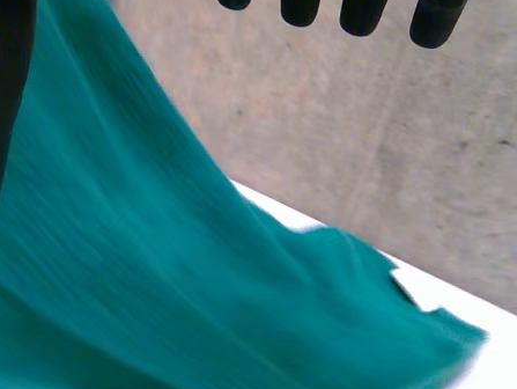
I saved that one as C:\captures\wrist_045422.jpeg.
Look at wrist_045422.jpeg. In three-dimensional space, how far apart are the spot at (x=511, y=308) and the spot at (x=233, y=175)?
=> The distance is about 39.5 centimeters.
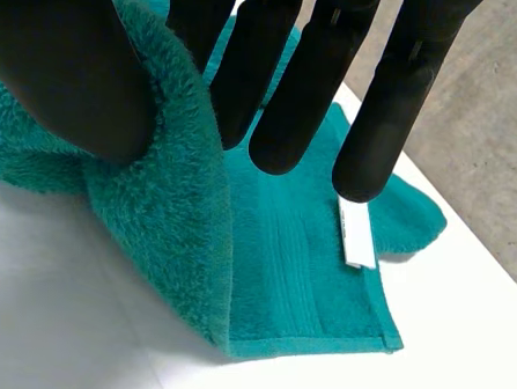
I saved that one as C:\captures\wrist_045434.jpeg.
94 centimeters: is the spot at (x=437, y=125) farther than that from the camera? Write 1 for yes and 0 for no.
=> 0
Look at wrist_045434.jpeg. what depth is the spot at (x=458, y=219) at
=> It's about 60.4 centimeters away.
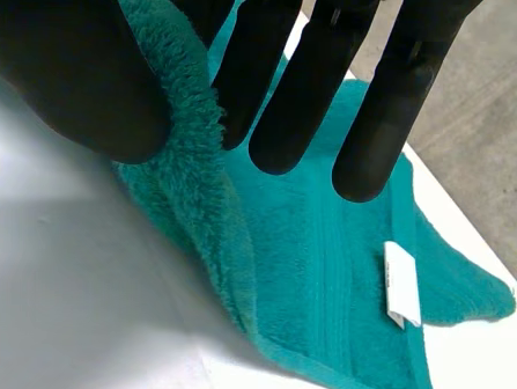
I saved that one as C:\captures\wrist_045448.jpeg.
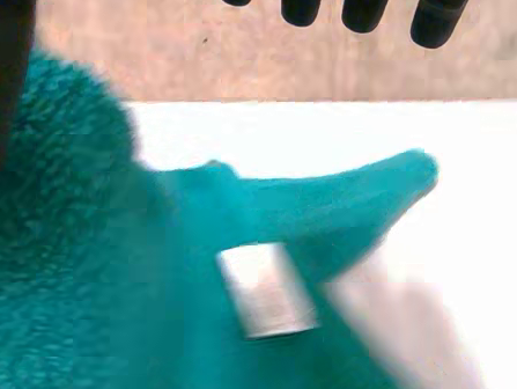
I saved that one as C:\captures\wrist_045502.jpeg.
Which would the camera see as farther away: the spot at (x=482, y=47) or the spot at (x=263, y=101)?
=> That would be the spot at (x=263, y=101).
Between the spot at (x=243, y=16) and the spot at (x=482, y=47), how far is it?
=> It's about 32.8 centimeters.
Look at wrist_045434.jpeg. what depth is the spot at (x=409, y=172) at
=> Estimated at 61.3 centimeters.
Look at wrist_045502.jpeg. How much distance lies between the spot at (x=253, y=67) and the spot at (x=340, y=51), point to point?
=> 13.4 centimeters
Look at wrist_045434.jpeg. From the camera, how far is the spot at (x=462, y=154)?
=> The spot at (x=462, y=154) sits about 61.1 centimeters away.
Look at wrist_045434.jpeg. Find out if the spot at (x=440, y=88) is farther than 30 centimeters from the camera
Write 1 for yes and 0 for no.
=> 1
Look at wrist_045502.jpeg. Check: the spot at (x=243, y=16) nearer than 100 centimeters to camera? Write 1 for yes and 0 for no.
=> 1
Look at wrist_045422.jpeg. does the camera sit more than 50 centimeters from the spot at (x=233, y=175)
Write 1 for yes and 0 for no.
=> 1
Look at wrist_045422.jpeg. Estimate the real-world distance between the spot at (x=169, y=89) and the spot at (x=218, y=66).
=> I'd say 11.1 centimeters.
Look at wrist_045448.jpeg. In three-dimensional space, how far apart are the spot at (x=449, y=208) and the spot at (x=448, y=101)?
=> The distance is about 14.7 centimeters.
